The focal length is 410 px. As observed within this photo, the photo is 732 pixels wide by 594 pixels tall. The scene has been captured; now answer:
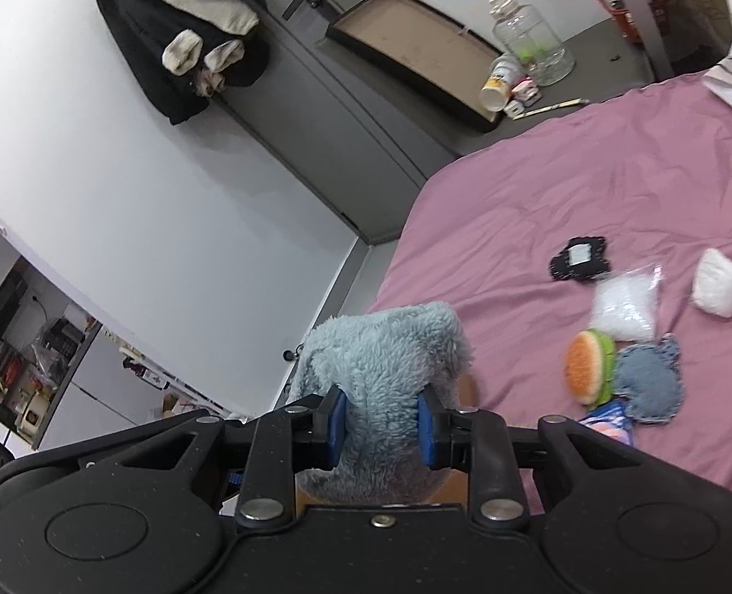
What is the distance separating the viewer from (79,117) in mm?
1071

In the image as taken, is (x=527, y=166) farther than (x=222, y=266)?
No

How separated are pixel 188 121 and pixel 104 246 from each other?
58.3 centimetres

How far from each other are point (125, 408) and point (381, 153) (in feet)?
6.702

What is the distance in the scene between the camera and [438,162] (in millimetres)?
1360

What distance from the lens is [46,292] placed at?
2.204 m

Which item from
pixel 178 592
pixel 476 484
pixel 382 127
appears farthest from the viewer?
pixel 382 127

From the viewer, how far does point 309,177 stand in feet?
5.524

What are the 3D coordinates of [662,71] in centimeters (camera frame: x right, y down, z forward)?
(57.0, -43.9, 54.7)

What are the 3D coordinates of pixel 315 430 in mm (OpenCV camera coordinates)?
(-13, 35, 103)

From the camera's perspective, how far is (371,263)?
1.798 m

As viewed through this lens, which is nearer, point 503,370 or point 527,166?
point 503,370

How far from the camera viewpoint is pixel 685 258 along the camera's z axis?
273mm

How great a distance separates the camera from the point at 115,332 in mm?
1304

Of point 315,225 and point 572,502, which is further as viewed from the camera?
point 315,225

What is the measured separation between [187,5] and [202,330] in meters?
1.105

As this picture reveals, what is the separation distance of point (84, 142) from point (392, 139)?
1.103m

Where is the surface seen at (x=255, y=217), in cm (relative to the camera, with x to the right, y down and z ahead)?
(-43.8, -31.1, 155.3)

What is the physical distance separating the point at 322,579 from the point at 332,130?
60.14 inches

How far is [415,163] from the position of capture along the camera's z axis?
4.639ft

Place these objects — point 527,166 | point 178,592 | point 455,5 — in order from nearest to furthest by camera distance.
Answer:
point 178,592 < point 527,166 < point 455,5

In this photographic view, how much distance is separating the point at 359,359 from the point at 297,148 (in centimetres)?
157.7

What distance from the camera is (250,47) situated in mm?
1109
